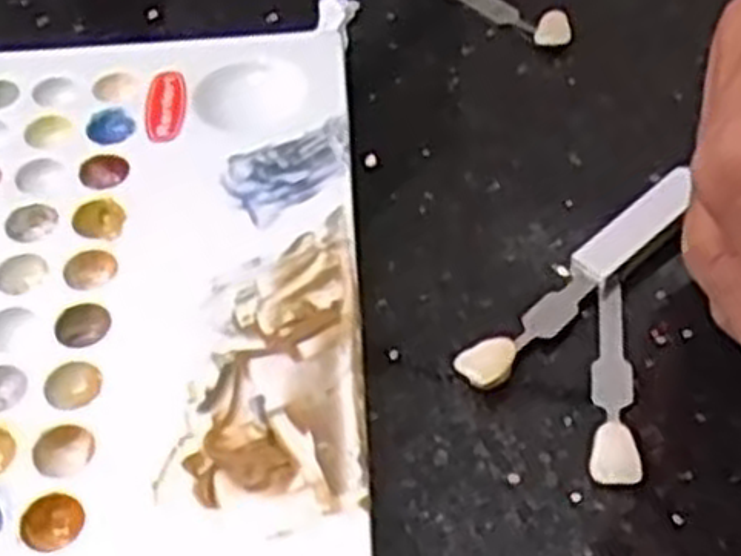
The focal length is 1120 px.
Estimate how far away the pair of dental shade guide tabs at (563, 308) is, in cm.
20.6
